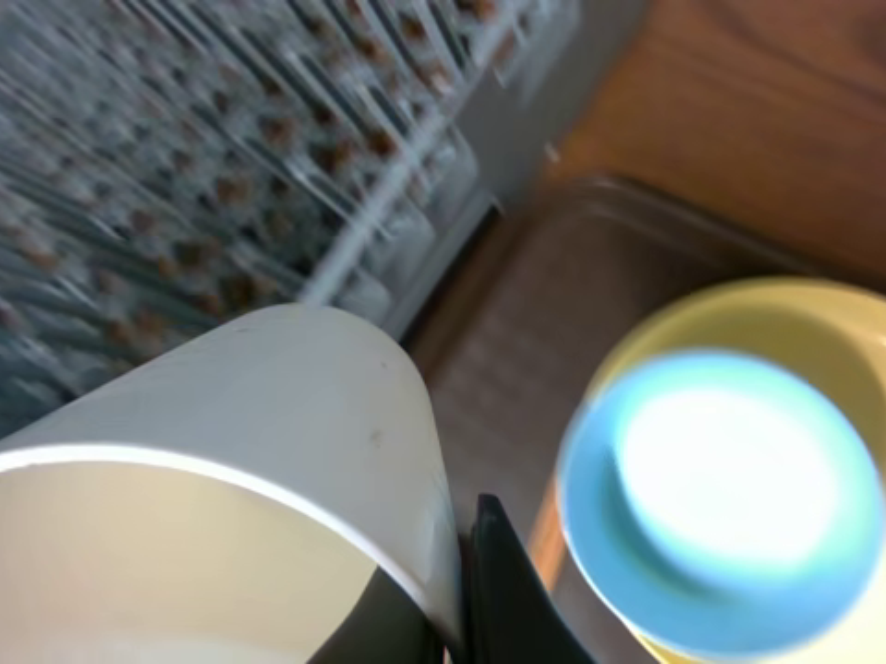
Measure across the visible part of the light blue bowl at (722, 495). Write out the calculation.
Physical size ~ 12.0 cm
Edge pixels: (598, 594), (843, 416)
Apparent size = sqrt((843 - 598)**2 + (594 - 416)**2) = 303 px
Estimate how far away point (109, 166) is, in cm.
46.8
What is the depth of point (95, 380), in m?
0.422
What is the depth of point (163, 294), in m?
0.421
